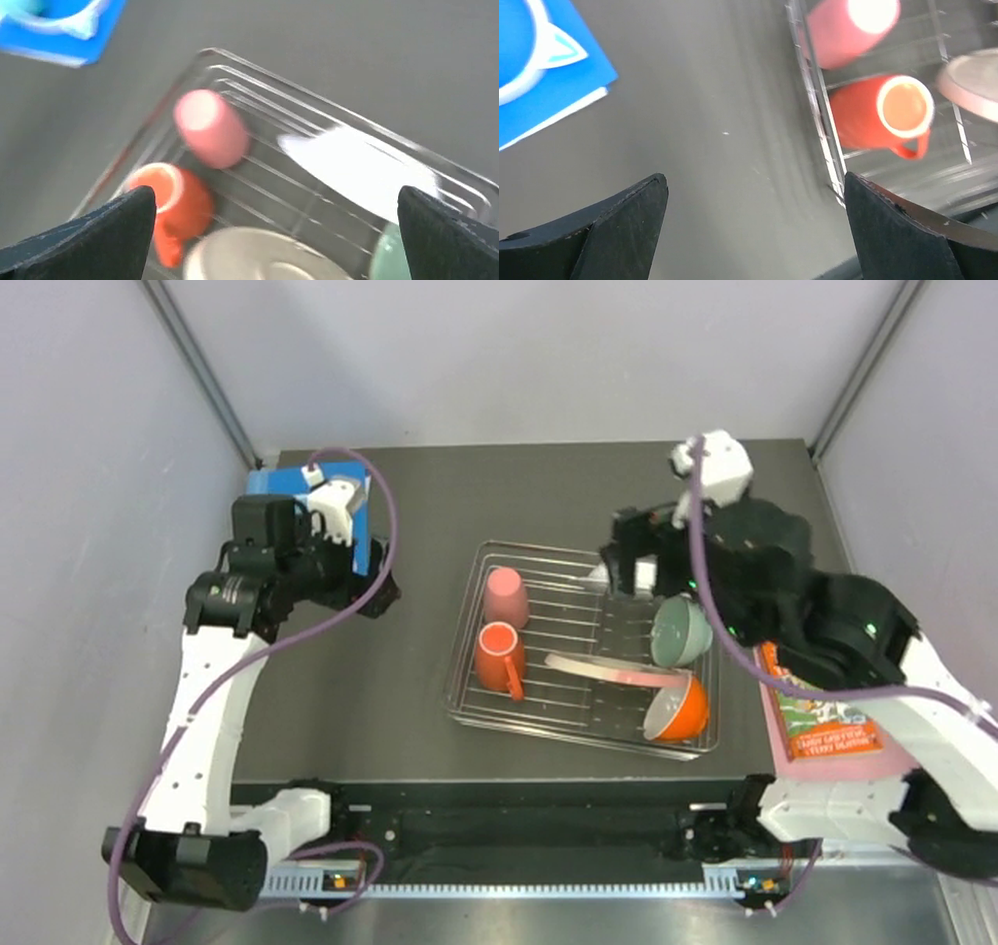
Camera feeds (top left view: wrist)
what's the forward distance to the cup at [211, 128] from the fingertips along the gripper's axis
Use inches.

8.6 inches

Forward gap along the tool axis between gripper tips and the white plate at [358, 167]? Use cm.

13.4 centimetres

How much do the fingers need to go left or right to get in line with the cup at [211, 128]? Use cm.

Left by 7.9 centimetres

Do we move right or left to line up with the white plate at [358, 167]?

Right

